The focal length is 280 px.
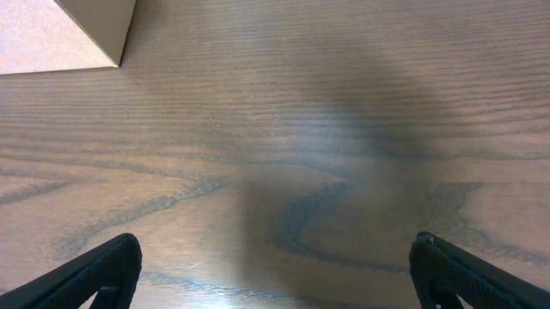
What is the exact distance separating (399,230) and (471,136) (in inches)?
3.21

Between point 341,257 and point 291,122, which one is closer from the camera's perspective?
point 341,257

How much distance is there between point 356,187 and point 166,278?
130mm

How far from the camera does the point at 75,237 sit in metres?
0.183

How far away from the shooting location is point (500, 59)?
0.662ft

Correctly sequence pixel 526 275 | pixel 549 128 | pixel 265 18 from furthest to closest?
pixel 265 18
pixel 549 128
pixel 526 275

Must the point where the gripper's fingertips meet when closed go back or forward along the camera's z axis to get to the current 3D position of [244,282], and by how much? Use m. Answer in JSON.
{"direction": "forward", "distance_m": 0.069}

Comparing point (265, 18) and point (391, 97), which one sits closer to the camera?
point (391, 97)

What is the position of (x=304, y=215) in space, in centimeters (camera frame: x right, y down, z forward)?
(2.0, 3.9, 17.5)

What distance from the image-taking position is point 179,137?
20.3 centimetres

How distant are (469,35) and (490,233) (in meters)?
0.148

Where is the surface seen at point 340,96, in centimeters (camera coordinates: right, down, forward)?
(5.0, -4.1, 20.3)

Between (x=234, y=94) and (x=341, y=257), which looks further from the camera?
(x=234, y=94)

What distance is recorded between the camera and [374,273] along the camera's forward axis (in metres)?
0.159

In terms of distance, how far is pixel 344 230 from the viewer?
16.9cm

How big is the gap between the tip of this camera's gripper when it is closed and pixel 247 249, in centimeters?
8.1

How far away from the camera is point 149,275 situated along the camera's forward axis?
0.170 metres

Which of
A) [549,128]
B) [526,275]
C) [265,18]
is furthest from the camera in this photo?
[265,18]

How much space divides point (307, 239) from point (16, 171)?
21.7 cm

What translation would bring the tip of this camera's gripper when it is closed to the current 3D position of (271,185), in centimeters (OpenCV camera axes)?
(-0.1, -1.4, 8.9)

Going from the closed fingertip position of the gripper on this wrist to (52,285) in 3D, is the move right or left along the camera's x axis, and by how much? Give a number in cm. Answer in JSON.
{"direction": "left", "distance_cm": 5.0}

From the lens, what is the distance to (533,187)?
0.168 meters

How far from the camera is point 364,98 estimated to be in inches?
7.90

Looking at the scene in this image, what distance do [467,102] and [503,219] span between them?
8.0 cm

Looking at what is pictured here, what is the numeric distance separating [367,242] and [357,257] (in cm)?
1.1

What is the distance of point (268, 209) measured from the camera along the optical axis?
178mm

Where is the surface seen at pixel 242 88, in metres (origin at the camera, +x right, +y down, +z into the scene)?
(-0.023, -0.049, 0.213)
